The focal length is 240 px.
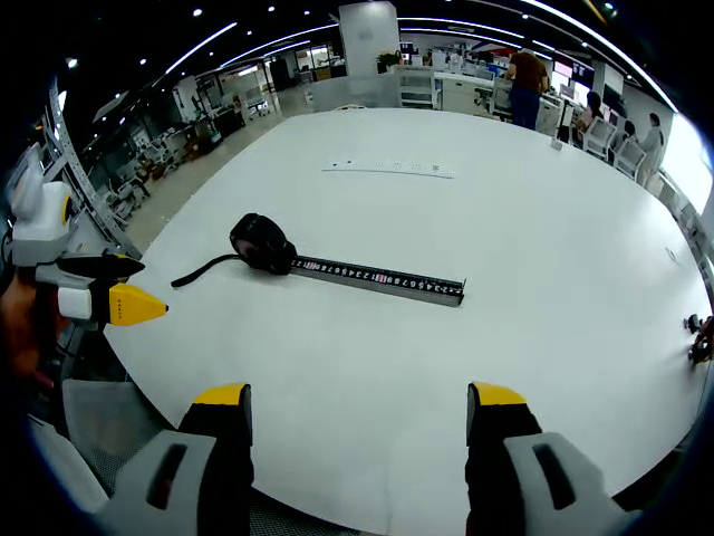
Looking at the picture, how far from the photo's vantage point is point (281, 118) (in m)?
3.61

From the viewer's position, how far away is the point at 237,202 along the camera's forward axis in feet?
1.60

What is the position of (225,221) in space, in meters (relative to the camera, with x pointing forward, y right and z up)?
(0.448, -0.295, 0.120)

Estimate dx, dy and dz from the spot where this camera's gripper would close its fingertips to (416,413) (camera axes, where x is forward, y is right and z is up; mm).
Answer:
(79, 52, -76)

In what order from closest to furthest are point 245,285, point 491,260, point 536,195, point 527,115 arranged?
point 491,260
point 245,285
point 536,195
point 527,115

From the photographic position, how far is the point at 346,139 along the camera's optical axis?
0.62 m

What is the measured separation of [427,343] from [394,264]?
119mm

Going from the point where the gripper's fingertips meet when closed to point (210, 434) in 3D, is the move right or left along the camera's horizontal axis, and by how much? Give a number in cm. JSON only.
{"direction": "left", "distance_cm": 6.1}

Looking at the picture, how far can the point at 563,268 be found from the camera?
10.95 inches

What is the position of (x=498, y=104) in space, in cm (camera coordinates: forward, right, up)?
(209.3, 180.6, 226.7)

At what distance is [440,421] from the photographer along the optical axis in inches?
7.72

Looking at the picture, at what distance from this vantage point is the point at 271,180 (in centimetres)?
52.3

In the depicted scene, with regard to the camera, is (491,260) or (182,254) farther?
(182,254)

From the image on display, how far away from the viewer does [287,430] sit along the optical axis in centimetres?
20.5

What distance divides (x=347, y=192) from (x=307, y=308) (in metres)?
0.25

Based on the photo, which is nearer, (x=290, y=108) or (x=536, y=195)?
(x=536, y=195)

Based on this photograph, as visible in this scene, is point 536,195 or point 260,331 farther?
point 536,195

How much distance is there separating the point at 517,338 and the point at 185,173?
4551 millimetres

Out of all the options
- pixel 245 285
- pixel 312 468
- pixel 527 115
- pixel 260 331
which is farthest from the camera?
pixel 527 115

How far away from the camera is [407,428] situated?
0.20 meters

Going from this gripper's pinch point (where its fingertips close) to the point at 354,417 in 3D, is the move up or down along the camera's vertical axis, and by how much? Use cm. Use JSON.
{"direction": "down", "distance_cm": 8.1}

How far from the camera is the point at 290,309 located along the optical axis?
0.30 m

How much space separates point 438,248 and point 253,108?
5.92 meters

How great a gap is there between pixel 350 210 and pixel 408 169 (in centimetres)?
18.3

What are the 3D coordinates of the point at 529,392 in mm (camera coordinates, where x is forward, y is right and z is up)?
(192, 190, -130)

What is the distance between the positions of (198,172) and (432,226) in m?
3.87

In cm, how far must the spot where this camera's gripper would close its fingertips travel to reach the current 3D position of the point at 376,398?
11.4
